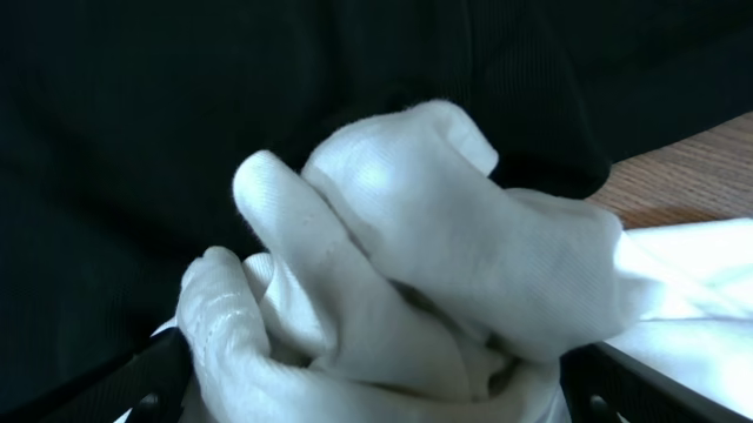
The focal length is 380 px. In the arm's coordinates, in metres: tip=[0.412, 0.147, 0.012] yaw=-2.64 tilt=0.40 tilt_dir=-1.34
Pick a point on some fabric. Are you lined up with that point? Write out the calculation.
Fabric: pixel (155, 88)
Going straight down, the gripper lands at: (373, 347)
Offset right in the picture ≈ -0.057 m
Offset up in the picture ≈ 0.066 m
Picture right, in the arm's axes = (cos(yaw), sin(yaw)) = (cos(-2.64), sin(-2.64)) = (-0.877, -0.481)
Picture up, in the arm's axes = (-sin(yaw), cos(yaw)) = (0.481, -0.877)
Move = offset right × picture right + offset up × picture up = -0.057 × (-0.877, -0.481) + 0.066 × (0.481, -0.877) = (0.082, -0.030) m
Goal = tip + move = (0.412, 0.147) + (0.082, -0.030) = (0.494, 0.117) m
Distance to move = √(0.082² + (-0.030)²) = 0.087 m
Lined up (within 0.02 m)? 0.087 ≥ 0.02, so no
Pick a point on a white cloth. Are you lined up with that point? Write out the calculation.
White cloth: pixel (435, 277)
Going straight down, the gripper lands at: (373, 347)
Offset right in the picture ≈ 0.012 m
Offset up in the picture ≈ 0.021 m
Picture right, in the arm's axes = (cos(yaw), sin(yaw)) = (cos(-2.64), sin(-2.64)) = (-0.877, -0.481)
Picture up, in the arm's axes = (-sin(yaw), cos(yaw)) = (0.481, -0.877)
Move = offset right × picture right + offset up × picture up = 0.012 × (-0.877, -0.481) + 0.021 × (0.481, -0.877) = (0.000, -0.024) m
Goal = tip + move = (0.412, 0.147) + (0.000, -0.024) = (0.412, 0.123) m
Distance to move = √(0.000² + (-0.024)²) = 0.024 m
Lined up (within 0.02 m)? 0.024 ≥ 0.02, so no
